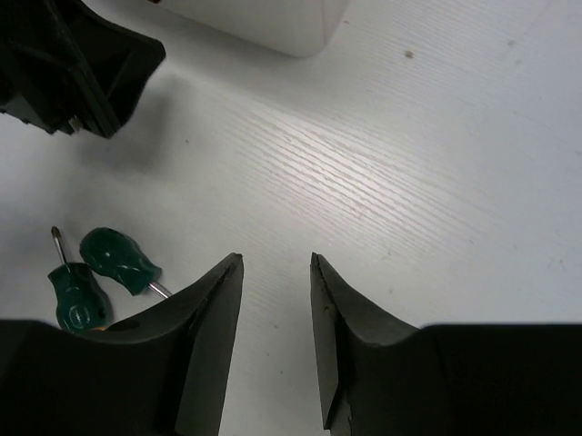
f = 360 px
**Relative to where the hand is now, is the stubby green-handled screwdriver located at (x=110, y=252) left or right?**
I'm going with left.

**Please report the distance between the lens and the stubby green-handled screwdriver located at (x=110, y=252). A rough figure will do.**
The stubby green-handled screwdriver located at (x=110, y=252) sits about 27 cm away.

